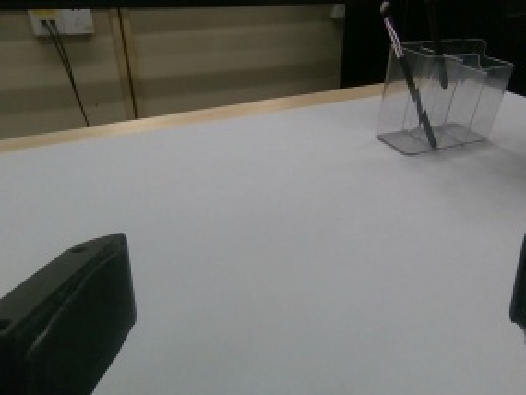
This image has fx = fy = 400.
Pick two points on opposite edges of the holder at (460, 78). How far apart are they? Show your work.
True size ≈ 12.4 cm
Edges: (436, 148), (455, 40)
Size in pixels = sqrt((455 - 436)^2 + (148 - 40)^2) = 110 px
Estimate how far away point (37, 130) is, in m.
1.341
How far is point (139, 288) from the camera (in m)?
0.246
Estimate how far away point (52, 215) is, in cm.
30.5
